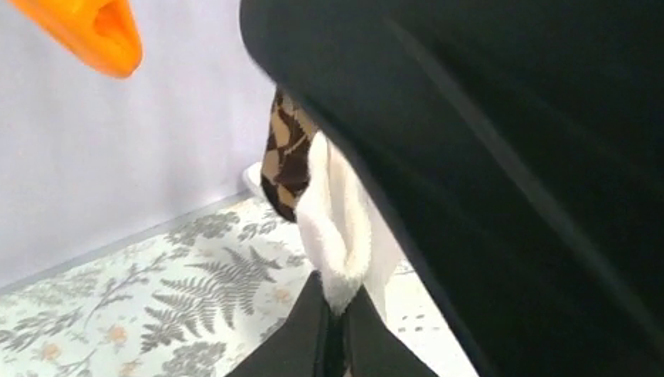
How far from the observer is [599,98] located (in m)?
0.07

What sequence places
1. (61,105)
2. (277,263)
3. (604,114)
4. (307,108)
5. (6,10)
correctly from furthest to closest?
(277,263) > (61,105) > (6,10) > (307,108) > (604,114)

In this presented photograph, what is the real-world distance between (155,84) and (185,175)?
0.371ft

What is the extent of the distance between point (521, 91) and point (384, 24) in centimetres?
1.8

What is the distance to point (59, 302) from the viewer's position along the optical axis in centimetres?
59.2

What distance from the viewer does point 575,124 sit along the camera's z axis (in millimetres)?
69

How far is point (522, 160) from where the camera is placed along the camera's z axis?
7.3 centimetres

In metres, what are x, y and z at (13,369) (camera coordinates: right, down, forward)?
(-0.277, 0.158, 0.532)

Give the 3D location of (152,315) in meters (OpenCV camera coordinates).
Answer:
(-0.169, 0.120, 0.578)

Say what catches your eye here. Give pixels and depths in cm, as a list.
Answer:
- white sock [337, 238]: 13.5 cm

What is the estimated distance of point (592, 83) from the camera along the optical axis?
66 millimetres

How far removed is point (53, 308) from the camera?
588mm

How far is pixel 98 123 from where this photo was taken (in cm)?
59.2

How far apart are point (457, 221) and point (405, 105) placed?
17 millimetres

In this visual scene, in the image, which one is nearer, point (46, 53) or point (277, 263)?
point (46, 53)

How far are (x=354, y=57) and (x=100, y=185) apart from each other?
594 mm

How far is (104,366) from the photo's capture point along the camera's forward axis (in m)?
0.53

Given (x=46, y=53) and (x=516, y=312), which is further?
(x=46, y=53)
